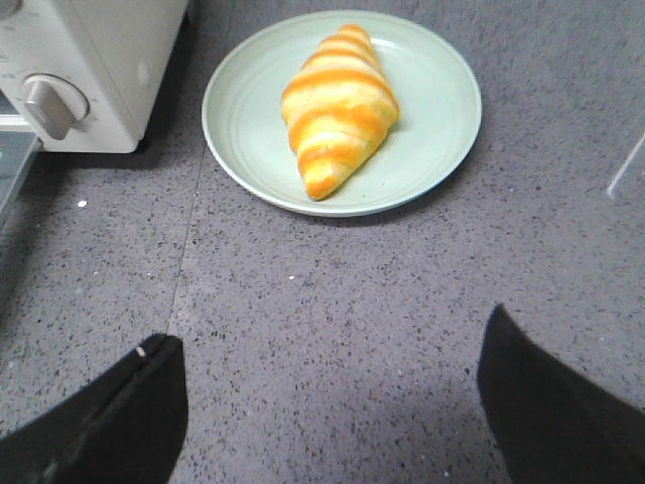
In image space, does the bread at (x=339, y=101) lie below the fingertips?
No.
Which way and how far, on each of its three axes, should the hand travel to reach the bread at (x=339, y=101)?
Right 0.3 in, up 1.4 in and forward 9.3 in.
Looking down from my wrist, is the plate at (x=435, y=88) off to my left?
No.
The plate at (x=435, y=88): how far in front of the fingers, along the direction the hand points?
11.5 in.
